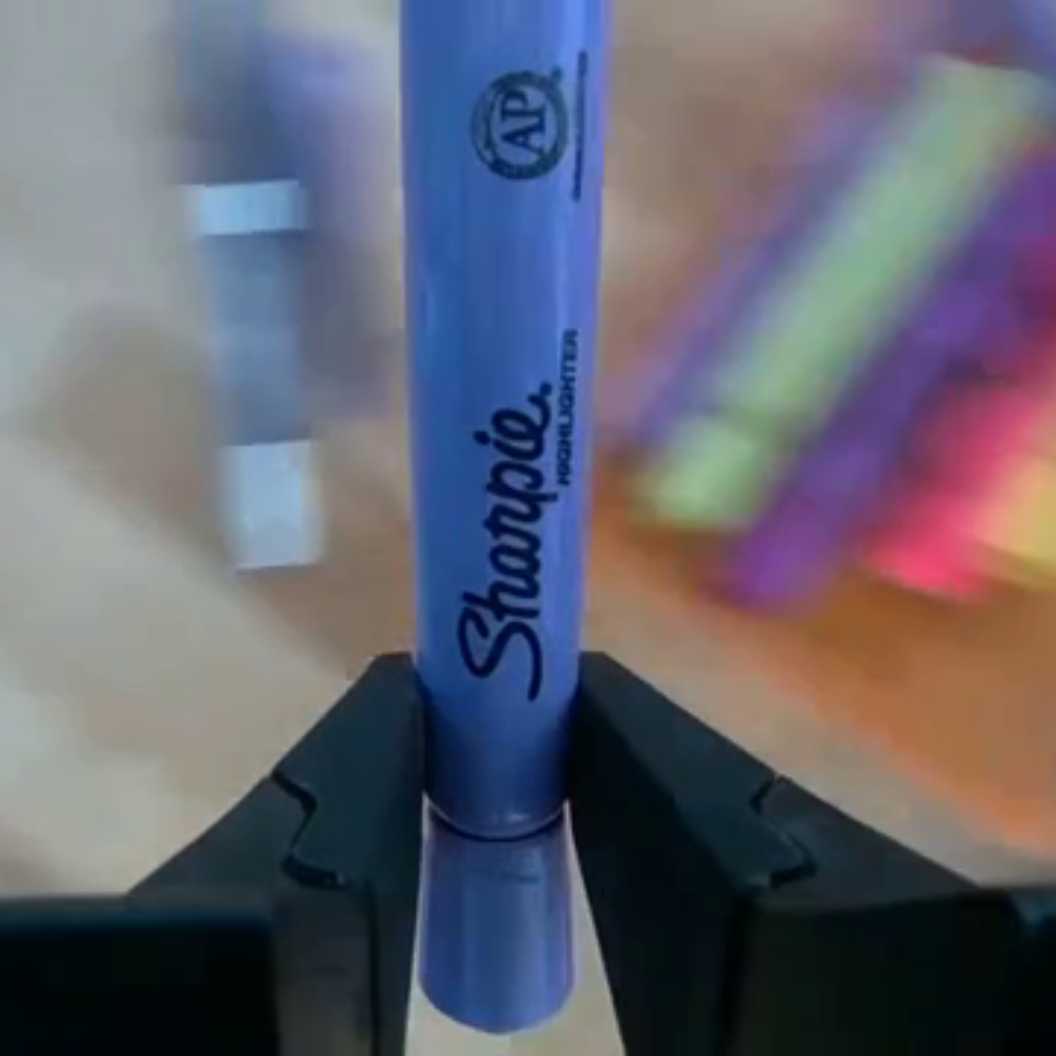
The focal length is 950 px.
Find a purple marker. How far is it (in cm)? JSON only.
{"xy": [500, 57], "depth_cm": 7.3}
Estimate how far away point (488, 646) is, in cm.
8.8
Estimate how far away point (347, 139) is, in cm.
22.8
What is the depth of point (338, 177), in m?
0.23
